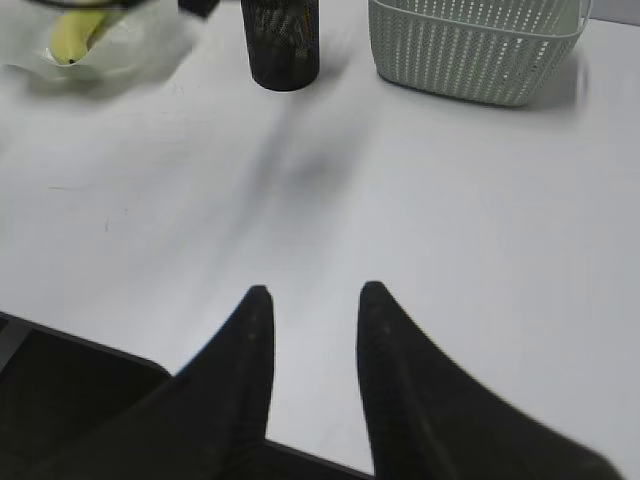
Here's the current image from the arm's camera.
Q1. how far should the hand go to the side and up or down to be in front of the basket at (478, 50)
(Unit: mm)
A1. Right by 148 mm; up by 31 mm

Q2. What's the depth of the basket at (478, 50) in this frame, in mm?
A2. About 432 mm

